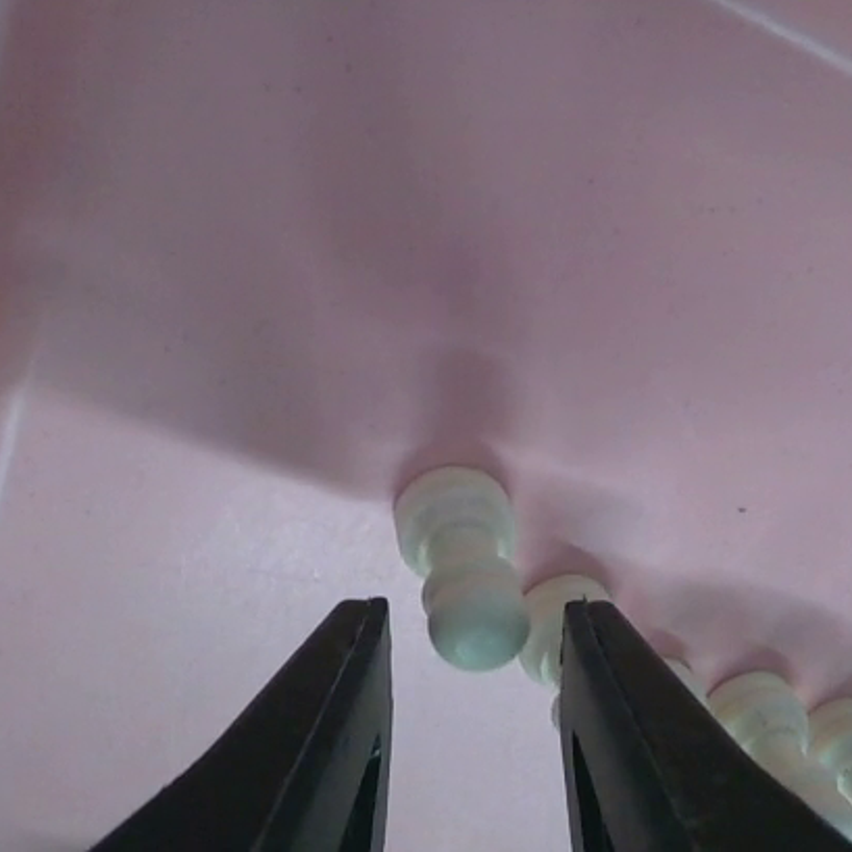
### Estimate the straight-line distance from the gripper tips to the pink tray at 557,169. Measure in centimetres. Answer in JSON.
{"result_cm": 5.8}

